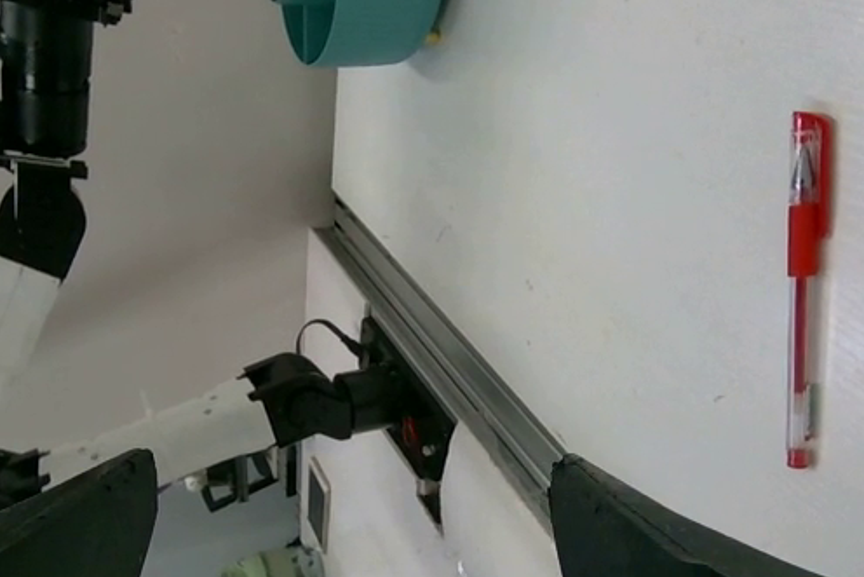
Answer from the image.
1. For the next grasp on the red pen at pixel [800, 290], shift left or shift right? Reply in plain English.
To center on the red pen at pixel [800, 290], the arm must translate right.
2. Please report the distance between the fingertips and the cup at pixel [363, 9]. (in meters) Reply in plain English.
The cup at pixel [363, 9] sits 0.414 meters from the gripper's fingertips.
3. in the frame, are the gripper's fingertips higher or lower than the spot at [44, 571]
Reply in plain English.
In the frame, the gripper's fingertips appear higher than the spot at [44, 571].
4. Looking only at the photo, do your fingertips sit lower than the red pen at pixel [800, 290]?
Yes.
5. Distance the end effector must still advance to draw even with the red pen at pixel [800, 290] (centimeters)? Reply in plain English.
The remaining forward travel before the fingers are even with the red pen at pixel [800, 290] is 13.0 centimeters.
